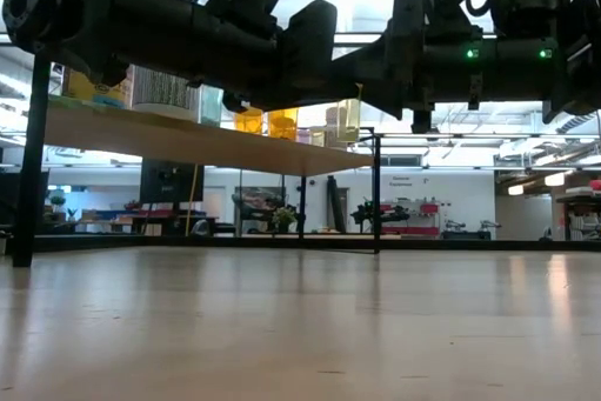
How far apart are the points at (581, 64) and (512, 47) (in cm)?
6.3
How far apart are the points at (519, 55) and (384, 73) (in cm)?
11.4
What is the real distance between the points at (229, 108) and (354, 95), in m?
0.126
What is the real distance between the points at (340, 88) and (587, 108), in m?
0.230
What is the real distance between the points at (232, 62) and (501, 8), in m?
0.241
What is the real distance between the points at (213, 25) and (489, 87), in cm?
23.0
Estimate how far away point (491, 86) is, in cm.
33.6
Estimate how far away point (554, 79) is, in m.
0.321
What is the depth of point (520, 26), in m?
0.344
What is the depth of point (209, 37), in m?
0.276
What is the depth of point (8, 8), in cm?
26.6
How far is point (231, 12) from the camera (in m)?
0.288
